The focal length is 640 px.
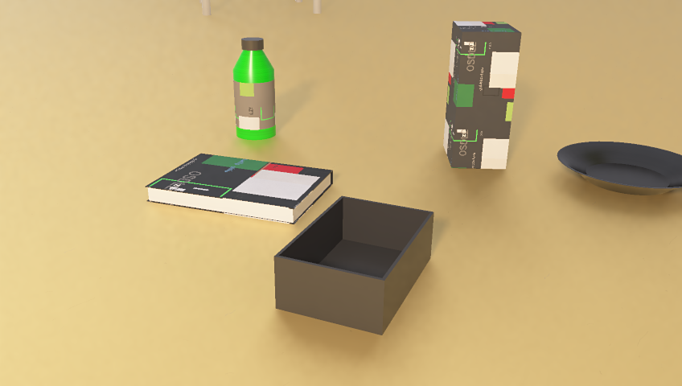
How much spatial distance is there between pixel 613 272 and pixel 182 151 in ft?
1.773

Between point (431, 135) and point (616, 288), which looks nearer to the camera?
point (616, 288)

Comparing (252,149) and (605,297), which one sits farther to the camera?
(252,149)

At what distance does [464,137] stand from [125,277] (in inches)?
16.95

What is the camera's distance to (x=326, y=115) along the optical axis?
1.009 m

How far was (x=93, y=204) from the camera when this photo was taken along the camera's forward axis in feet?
2.211

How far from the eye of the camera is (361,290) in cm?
45.6

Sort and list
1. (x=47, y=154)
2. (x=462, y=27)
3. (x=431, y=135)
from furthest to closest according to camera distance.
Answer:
1. (x=431, y=135)
2. (x=47, y=154)
3. (x=462, y=27)

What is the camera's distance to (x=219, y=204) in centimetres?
65.6

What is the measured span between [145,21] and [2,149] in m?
1.266

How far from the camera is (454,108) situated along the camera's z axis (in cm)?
77.3

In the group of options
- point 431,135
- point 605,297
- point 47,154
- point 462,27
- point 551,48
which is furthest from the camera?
point 551,48

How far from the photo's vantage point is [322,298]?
47.2cm

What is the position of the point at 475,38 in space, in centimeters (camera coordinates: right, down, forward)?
(15.4, -17.7, 72.9)

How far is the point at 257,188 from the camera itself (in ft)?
2.213

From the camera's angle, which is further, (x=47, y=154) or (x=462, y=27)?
(x=47, y=154)

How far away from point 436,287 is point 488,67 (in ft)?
1.063

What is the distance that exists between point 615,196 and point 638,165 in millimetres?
111

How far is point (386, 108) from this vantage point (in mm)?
1054

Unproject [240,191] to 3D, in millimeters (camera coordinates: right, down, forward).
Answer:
(-104, -1, 666)

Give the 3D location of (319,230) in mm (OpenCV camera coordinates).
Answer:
(-18, 32, 544)

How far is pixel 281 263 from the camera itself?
1.561ft

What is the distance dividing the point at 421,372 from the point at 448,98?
483 millimetres
